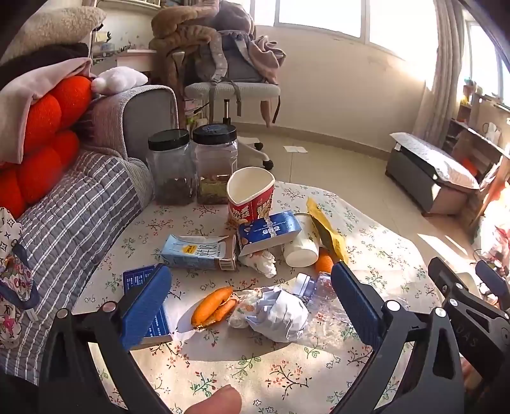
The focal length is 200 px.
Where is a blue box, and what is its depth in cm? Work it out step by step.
Position in the image: (273, 230)
Endpoints: (238, 241), (299, 222)
Apparent size = √((299 − 238)² + (241 − 222)²) = 64 px
Physical size ≈ 9.8 cm
Depth = focal length × physical size ÷ apparent size = 200 × 9.8 ÷ 64 = 30.6 cm
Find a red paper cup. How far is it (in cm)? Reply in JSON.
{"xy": [250, 187], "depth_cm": 39.9}
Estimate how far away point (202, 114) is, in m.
1.570
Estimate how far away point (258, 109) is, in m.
1.616
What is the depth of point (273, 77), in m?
0.834
